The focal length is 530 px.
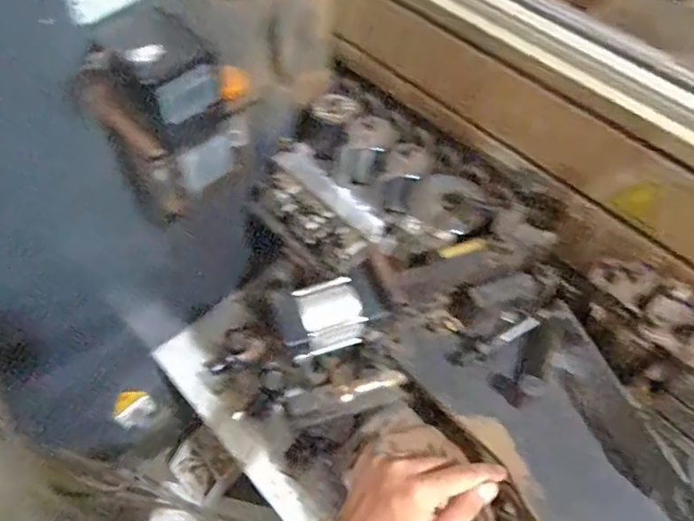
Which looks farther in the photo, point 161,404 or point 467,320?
point 161,404

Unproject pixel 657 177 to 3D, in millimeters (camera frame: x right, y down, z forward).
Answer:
(328, -87, 621)

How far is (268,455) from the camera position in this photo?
899mm

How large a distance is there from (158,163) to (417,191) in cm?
36.3

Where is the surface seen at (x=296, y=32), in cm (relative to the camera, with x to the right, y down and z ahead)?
(-6.8, -29.6, 71.3)

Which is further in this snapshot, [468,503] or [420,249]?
[420,249]

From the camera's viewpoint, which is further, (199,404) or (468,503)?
(199,404)

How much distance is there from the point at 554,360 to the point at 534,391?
43 mm

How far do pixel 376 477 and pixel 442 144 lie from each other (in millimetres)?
482

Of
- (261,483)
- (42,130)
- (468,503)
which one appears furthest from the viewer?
(261,483)

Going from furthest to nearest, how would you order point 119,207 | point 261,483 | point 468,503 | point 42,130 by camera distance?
point 261,483 > point 119,207 > point 42,130 > point 468,503

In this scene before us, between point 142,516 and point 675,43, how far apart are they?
2.594m

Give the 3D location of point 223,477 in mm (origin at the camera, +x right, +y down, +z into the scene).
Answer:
(-323, 567, 1338)

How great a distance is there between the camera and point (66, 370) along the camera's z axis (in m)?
0.886

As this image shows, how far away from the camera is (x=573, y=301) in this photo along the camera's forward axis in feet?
2.156

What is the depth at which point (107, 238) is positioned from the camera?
2.660ft

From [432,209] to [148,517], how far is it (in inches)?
43.84

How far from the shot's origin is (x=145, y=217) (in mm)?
824

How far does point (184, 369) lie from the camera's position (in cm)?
97.8

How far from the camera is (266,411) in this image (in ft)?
3.023

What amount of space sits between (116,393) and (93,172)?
0.461 m

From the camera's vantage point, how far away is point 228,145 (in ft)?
2.050

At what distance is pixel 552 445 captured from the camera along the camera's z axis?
61.5 cm
